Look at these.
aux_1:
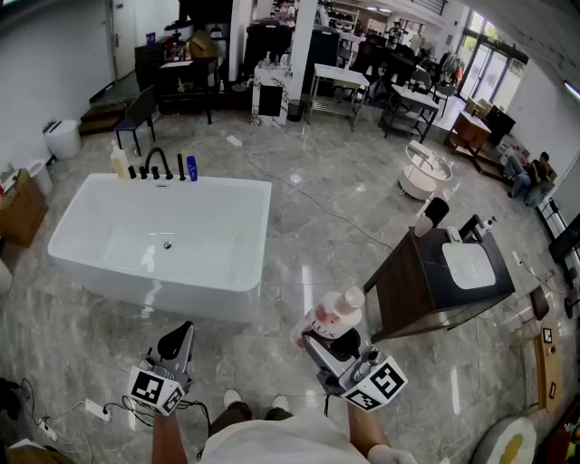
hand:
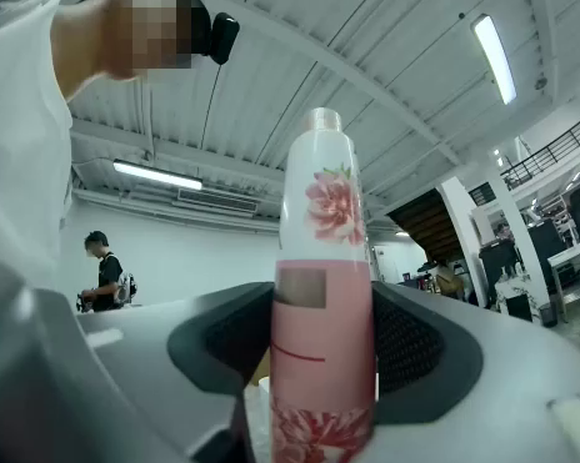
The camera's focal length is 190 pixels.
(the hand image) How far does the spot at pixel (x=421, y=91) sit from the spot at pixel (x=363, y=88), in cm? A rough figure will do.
76 centimeters.
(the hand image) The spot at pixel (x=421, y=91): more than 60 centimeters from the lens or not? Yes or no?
Yes.
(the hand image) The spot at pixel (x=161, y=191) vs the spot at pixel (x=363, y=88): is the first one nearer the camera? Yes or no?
No.
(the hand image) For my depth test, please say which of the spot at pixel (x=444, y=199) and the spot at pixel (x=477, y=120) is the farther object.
The spot at pixel (x=444, y=199).
